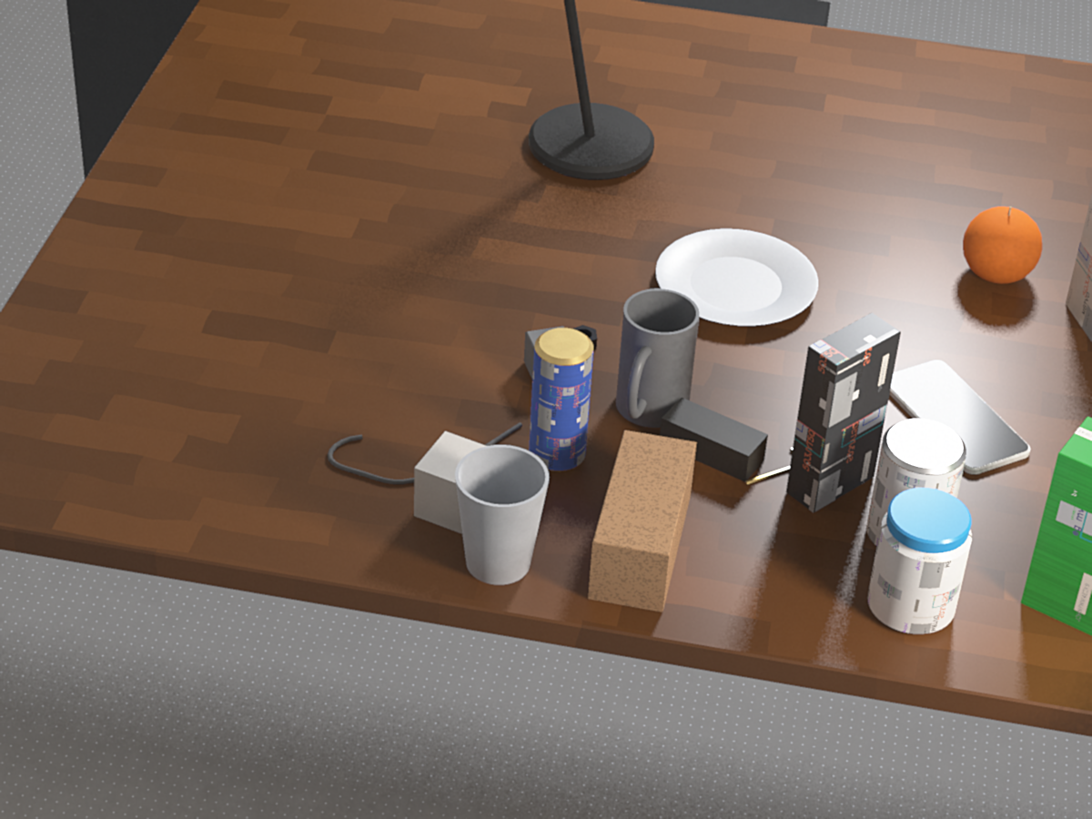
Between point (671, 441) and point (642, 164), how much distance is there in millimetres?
544

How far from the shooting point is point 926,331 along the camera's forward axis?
228.0 cm

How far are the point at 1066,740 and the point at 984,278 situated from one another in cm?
98.8

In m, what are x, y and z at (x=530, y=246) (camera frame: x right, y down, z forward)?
(-0.017, -0.172, 2.363)

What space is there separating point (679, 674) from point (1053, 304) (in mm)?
1006

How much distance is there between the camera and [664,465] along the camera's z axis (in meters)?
1.997

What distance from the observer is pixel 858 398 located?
2.004 metres

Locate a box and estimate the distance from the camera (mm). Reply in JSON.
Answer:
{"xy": [842, 411], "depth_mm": 1997}

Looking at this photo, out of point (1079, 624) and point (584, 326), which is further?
point (584, 326)

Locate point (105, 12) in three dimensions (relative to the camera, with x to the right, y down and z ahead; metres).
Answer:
(-0.635, -0.572, 3.236)

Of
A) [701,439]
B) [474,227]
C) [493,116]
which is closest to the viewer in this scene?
[701,439]

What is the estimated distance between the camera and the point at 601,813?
115.94 inches

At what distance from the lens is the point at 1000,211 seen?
2.321 m

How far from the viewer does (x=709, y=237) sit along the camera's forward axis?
2369 mm

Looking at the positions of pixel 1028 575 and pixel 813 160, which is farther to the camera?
pixel 813 160

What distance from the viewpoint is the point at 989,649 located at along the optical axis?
1936mm

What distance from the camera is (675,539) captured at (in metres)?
1.960

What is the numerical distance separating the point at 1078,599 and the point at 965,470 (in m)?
0.212
